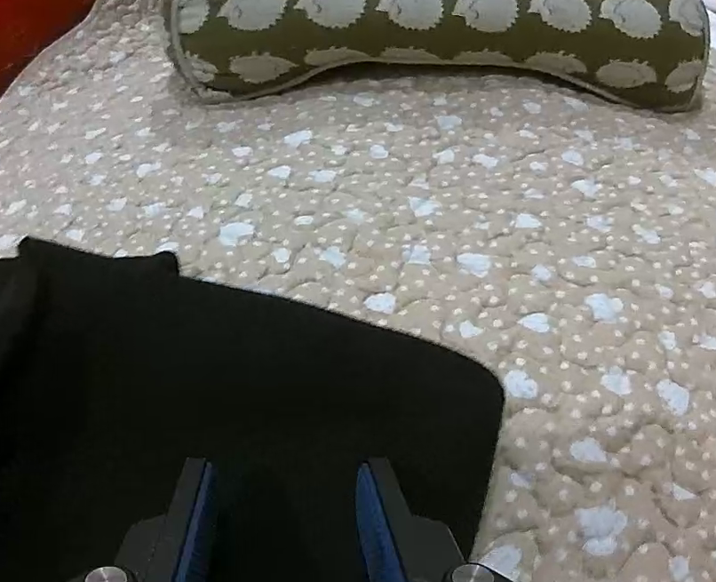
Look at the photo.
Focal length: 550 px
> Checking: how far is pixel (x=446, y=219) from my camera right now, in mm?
roughly 256 mm
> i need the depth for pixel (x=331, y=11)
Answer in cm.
roughly 32.0 cm
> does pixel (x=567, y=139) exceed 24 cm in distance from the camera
yes
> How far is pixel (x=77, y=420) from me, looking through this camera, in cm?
roughly 15.4 cm
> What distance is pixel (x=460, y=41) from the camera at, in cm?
roughly 33.4 cm
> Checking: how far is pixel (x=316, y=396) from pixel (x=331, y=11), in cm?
roughly 26.4 cm
